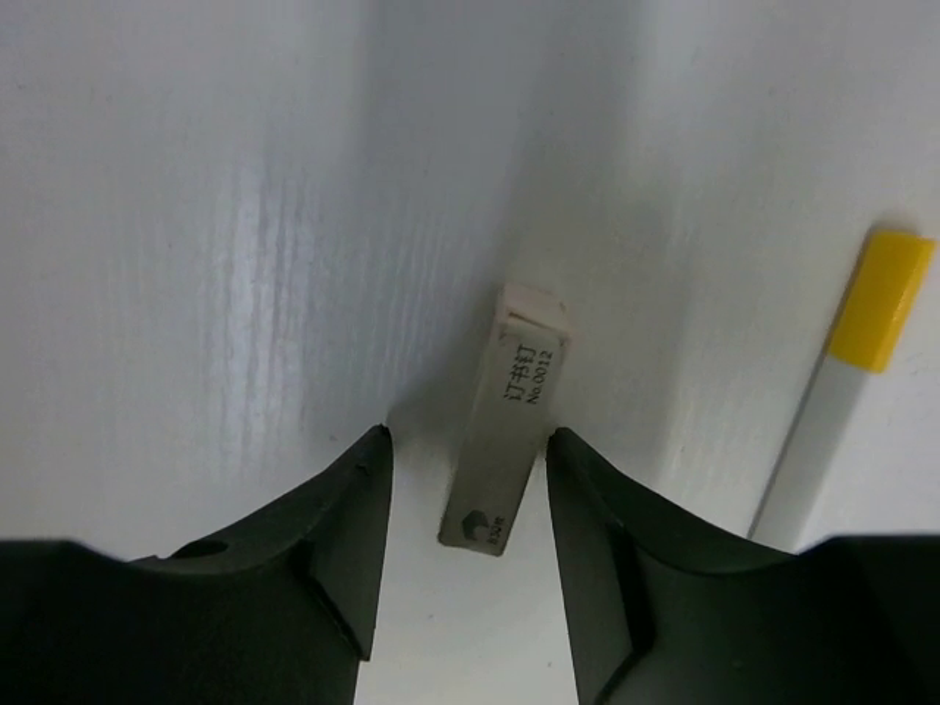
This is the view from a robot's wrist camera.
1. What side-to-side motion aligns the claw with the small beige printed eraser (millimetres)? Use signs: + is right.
8
